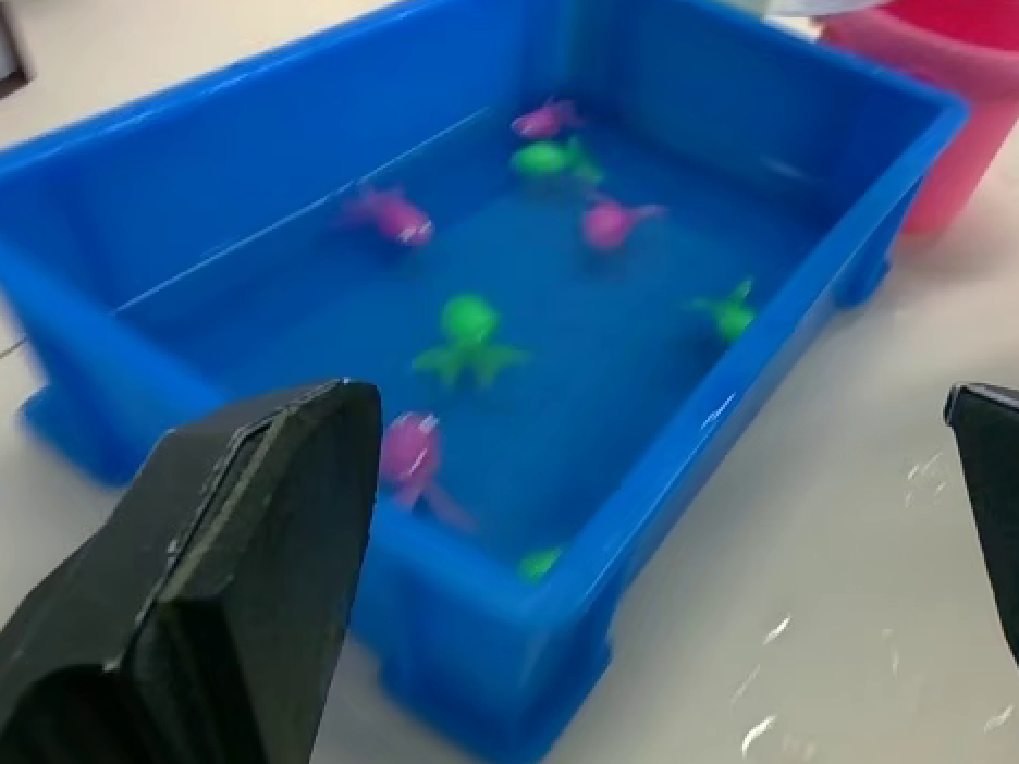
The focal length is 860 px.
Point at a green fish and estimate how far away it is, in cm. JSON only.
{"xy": [541, 159], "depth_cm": 36.5}
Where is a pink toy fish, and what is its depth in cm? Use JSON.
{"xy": [549, 118], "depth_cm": 38.5}
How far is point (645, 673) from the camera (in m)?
0.23
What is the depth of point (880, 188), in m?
0.29
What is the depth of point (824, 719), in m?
0.23
